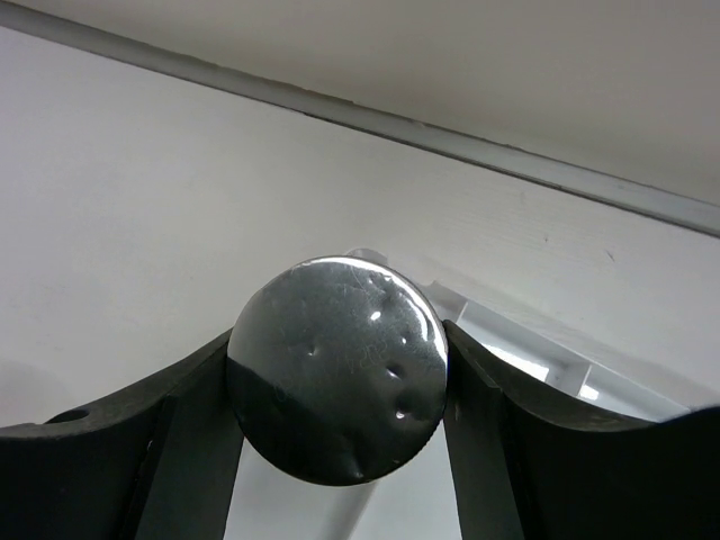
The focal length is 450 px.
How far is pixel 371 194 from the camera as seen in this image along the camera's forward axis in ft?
1.08

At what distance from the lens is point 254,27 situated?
0.30 m

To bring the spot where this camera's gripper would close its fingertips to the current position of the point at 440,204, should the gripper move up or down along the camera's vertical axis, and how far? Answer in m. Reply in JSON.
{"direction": "up", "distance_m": 0.070}

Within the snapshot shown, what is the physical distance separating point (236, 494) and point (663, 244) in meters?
0.34

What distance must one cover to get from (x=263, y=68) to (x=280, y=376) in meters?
0.31

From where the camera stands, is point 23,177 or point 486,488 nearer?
point 486,488

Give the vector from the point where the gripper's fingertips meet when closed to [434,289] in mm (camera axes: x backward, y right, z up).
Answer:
(-142, 53, 8)

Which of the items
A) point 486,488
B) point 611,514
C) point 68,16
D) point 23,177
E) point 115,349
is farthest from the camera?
point 68,16

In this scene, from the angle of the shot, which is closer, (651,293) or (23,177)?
(651,293)

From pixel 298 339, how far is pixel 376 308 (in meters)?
0.02

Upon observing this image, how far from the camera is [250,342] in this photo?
113 millimetres

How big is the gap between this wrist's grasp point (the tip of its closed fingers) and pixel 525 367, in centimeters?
18.8

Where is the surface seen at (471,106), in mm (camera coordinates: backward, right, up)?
(-311, 77, 117)

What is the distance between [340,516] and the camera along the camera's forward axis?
0.27 metres

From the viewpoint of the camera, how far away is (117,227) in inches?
12.79

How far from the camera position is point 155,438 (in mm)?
77

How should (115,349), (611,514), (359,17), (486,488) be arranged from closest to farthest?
(611,514) → (486,488) → (359,17) → (115,349)

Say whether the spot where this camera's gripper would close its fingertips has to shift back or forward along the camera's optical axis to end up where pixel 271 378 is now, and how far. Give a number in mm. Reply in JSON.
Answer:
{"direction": "back", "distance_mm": 38}

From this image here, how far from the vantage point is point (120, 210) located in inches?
12.91

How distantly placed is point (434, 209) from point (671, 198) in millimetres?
176

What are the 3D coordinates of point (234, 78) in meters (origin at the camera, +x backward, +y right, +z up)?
(-0.359, -0.104, 0.158)

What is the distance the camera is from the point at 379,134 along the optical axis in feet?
1.14

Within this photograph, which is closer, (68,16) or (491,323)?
(491,323)

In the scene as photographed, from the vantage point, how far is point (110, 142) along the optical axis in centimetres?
34.2

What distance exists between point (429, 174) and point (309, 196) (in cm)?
9.0

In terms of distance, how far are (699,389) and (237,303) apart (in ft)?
1.03

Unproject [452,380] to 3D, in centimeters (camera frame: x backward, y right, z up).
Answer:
(-11.9, 2.4, -2.9)
